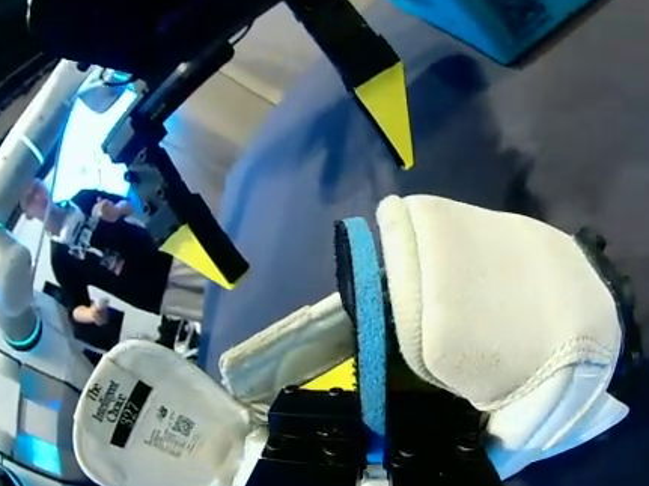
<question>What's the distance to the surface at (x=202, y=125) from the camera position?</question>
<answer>Approximately 1.874 metres</answer>
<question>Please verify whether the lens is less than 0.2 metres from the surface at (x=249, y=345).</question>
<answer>Yes</answer>
